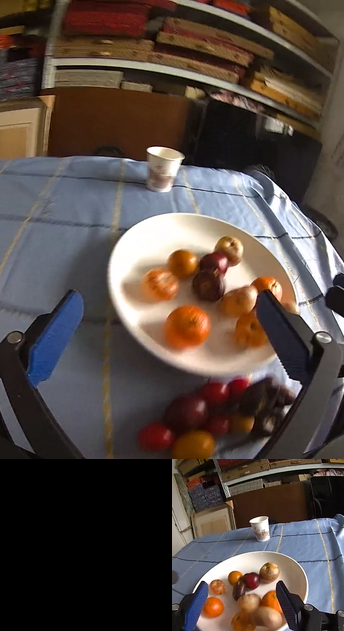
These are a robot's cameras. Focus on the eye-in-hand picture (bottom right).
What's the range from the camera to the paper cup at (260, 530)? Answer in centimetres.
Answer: Approx. 44.6 centimetres.
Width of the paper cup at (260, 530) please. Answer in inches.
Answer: Approx. 2.5 inches.
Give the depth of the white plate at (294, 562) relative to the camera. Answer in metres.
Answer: Approx. 0.265 metres.
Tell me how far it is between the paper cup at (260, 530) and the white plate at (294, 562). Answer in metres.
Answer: Approx. 0.213 metres.
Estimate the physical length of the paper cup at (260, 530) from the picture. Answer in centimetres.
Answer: Approx. 10.3 centimetres.
